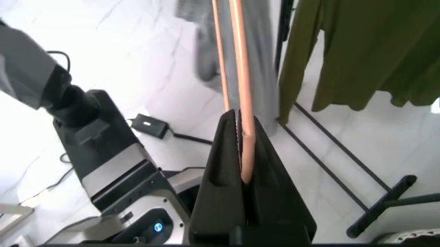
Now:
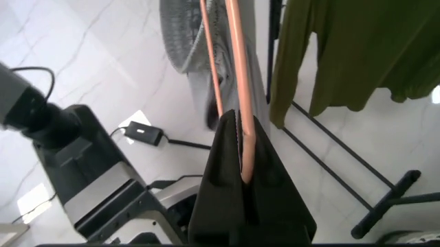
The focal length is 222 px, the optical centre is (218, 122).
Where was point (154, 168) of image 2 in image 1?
[158, 159]
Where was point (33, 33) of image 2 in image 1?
[46, 24]
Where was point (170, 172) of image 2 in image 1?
[174, 164]
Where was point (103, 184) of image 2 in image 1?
[119, 163]
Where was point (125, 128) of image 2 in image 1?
[132, 120]
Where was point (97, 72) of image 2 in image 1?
[107, 65]
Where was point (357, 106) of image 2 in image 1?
[358, 106]
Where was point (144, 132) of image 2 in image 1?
[150, 124]
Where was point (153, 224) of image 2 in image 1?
[164, 200]
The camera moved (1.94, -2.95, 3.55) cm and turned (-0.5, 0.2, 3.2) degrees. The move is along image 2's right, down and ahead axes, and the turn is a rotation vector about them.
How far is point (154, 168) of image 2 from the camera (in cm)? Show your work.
Match in image 1: (158, 159)
Lens distortion: small
Corrected for the turn = (158, 159) rotated by (0.5, -0.2, -3.2) degrees = (159, 160)
Shift in y = 160 − 168 = -8 px, too small to triangulate
Depth by eye ≈ 117.4 cm
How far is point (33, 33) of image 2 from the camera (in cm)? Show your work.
Match in image 1: (46, 24)
Lens distortion: small
Corrected for the turn = (46, 24) rotated by (0.5, -0.2, -3.2) degrees = (39, 31)
Shift in x = 39 − 33 = 6 px, too small to triangulate
Depth by eye ≈ 180.7 cm
